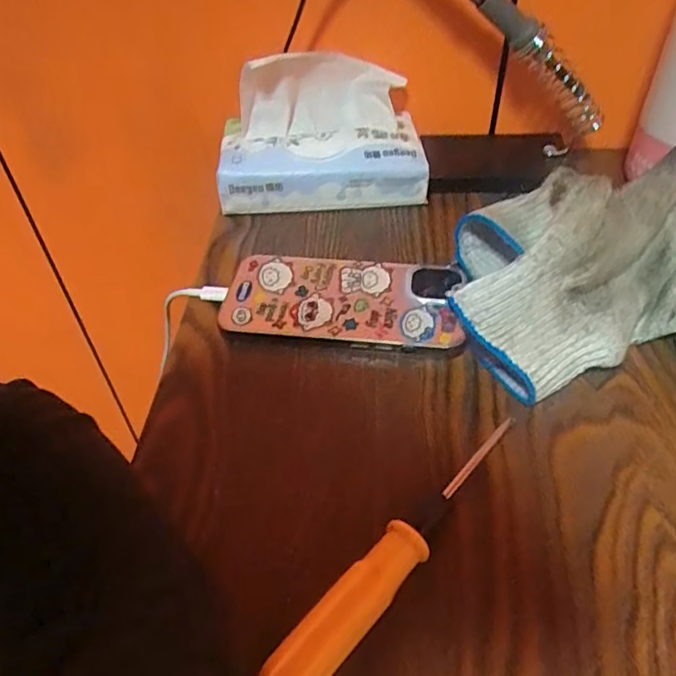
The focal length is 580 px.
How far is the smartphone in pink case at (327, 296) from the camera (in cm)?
34.4
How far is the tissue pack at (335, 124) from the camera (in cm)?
42.0
